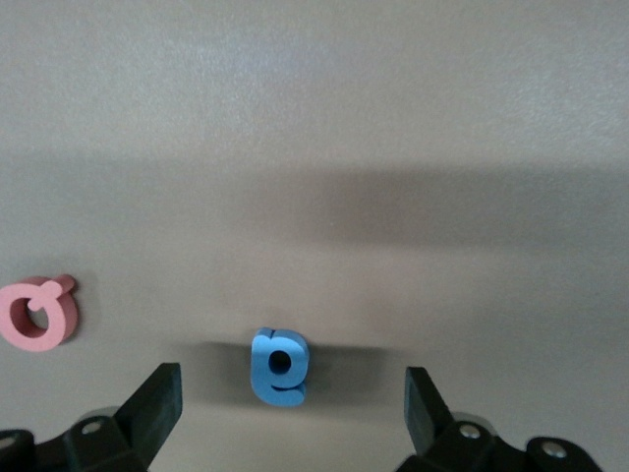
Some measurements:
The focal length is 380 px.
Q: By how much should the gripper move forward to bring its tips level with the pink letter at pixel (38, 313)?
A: around 0.7 centimeters
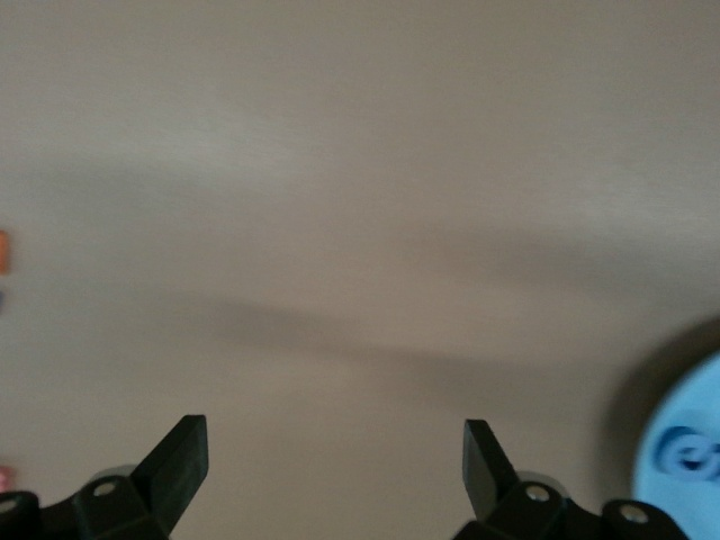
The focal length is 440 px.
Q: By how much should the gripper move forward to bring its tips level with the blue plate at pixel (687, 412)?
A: around 9.5 centimeters
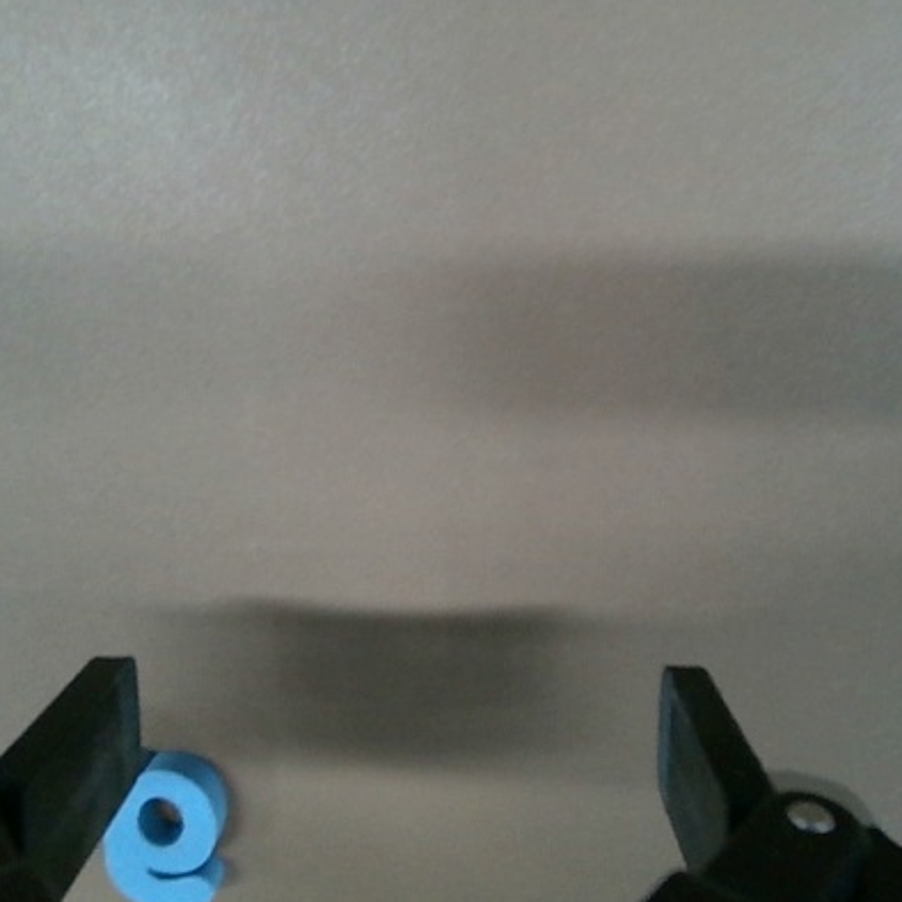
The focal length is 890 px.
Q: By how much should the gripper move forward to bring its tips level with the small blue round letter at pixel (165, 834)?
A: around 1.9 centimeters
